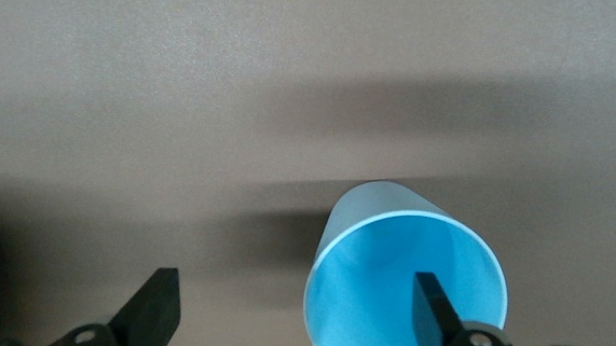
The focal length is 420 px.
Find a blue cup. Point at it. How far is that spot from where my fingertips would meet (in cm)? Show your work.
Where the fingertips would meet: at (296, 296), depth ≈ 16.4 cm
Blue cup: at (385, 235), depth ≈ 23.8 cm
Forward = object depth - fingertip depth = 23.8 - 16.4 = 7.4 cm
Right of the fingertips ≈ 4.6 cm
Down from the fingertips ≈ -0.7 cm
Distance = √(forward² + right² + down²) = √(7.4² + 4.6² + (-0.7)²) = 8.7 cm
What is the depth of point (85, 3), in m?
0.221
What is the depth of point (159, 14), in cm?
22.2
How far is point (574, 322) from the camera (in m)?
0.248
